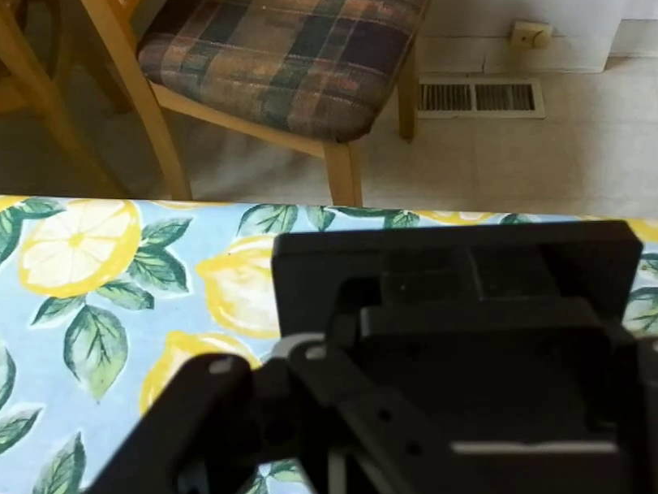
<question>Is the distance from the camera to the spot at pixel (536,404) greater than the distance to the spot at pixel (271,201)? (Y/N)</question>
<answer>N.</answer>
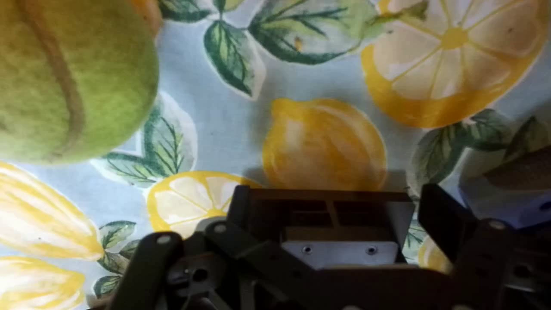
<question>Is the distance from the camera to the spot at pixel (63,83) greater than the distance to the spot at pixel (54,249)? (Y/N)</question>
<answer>N.</answer>
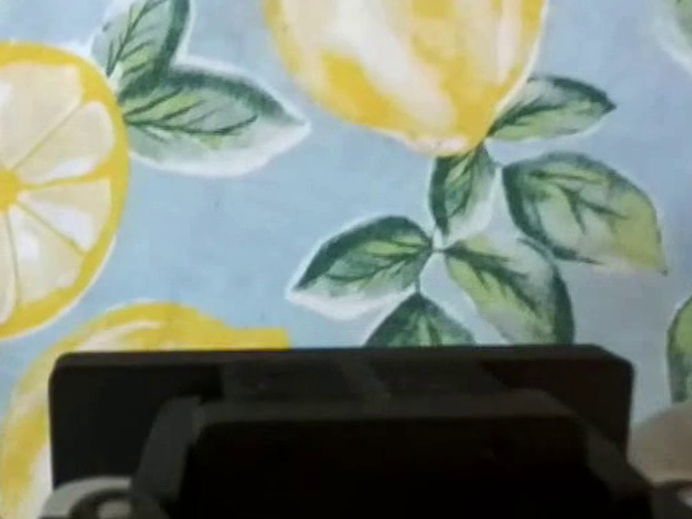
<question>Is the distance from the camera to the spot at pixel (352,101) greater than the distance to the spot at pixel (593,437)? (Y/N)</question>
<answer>Y.</answer>
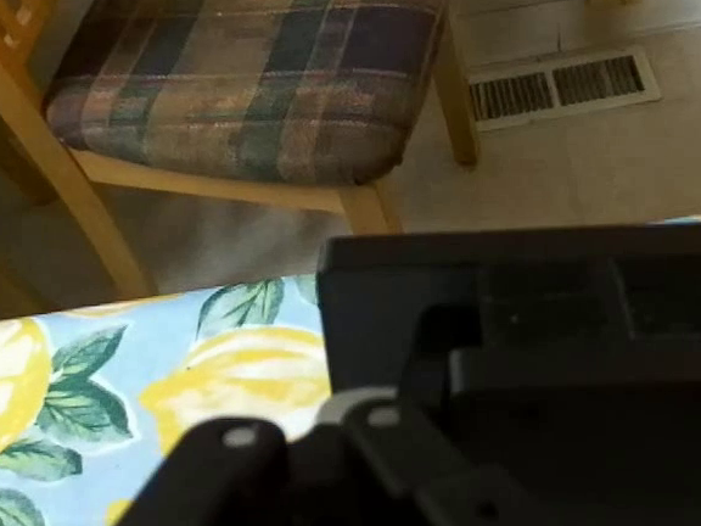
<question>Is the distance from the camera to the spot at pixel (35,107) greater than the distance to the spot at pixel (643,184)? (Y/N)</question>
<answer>N.</answer>
